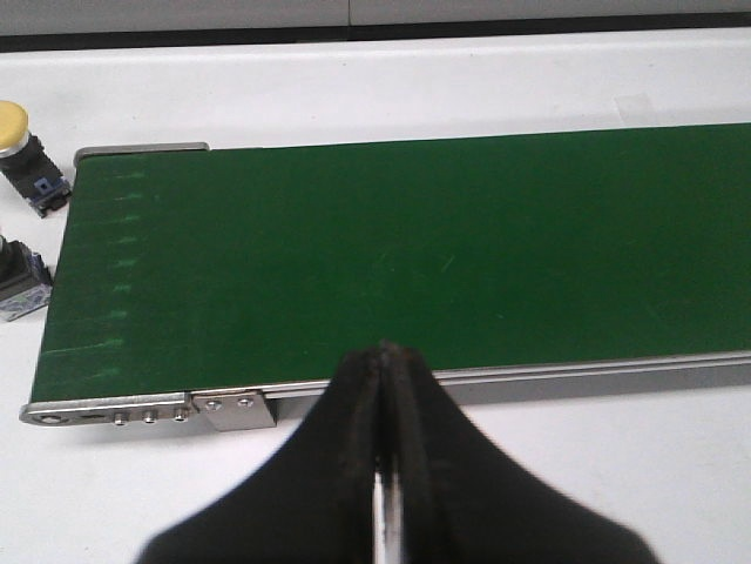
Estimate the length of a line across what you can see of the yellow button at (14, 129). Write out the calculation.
Real size ≈ 2.7 cm
Endpoints: (14, 103), (14, 145)
Size in the image = 145 - 103 = 42 px
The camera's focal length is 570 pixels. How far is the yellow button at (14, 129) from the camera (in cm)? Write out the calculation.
Depth = focal length · real size / size in the image = 570 · 2.7 / 42 = 36.6 cm
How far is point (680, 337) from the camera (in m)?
0.300
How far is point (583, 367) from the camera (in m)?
0.294
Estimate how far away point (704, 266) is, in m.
0.321
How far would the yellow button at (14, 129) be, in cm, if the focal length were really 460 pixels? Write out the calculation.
Depth = focal length · real size / size in the image = 460 · 2.7 / 42 = 29.6 cm
